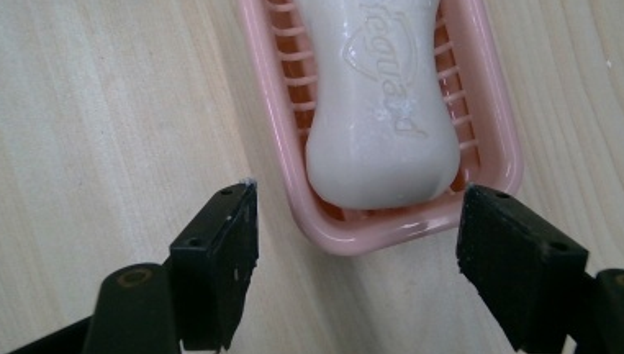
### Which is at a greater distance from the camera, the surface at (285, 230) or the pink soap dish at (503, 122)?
The surface at (285, 230).

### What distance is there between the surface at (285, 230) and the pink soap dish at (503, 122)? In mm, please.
94 mm.

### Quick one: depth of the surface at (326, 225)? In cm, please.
12.0 cm.

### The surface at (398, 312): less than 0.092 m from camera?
No.

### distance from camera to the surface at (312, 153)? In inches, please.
4.4 in.

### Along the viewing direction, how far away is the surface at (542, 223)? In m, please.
0.072 m.

